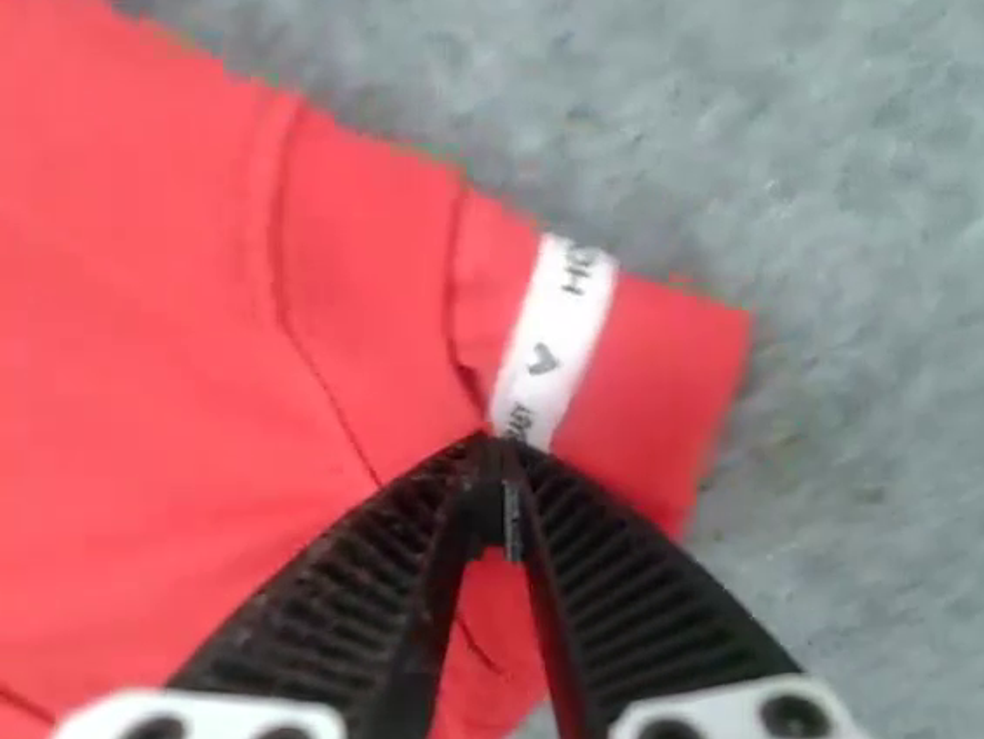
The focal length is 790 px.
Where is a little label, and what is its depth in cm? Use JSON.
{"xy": [552, 342], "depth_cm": 11.6}
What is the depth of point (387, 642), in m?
0.086
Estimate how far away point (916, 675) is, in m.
0.142
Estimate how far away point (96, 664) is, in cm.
14.2
